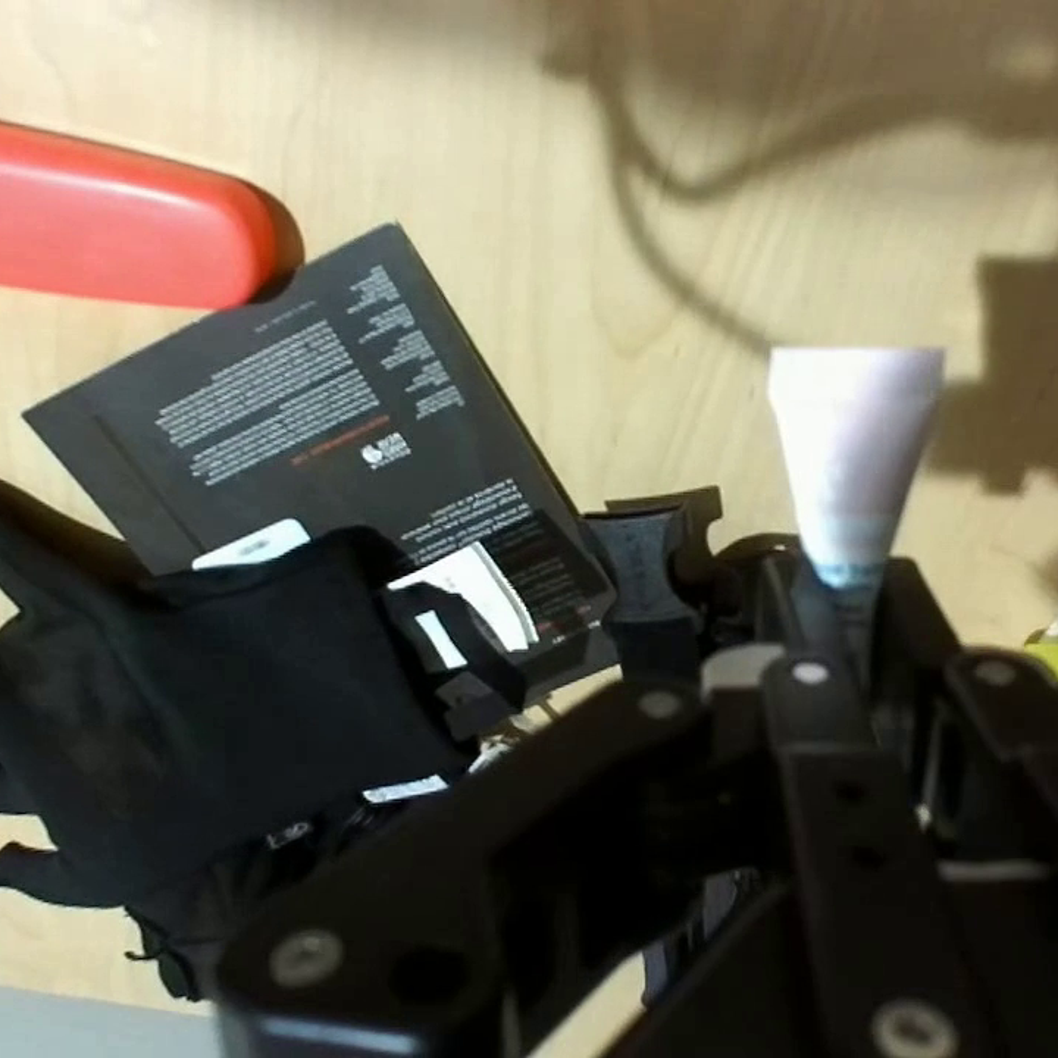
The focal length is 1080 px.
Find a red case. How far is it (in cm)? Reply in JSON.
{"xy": [44, 207], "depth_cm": 27.3}
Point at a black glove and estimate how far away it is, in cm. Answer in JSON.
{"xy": [252, 720], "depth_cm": 33.7}
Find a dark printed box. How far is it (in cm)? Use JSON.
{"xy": [340, 441], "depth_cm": 31.9}
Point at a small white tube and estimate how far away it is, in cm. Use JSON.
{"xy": [853, 441], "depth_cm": 15.8}
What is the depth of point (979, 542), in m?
0.340
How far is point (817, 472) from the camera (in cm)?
16.0
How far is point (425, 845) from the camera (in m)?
0.097
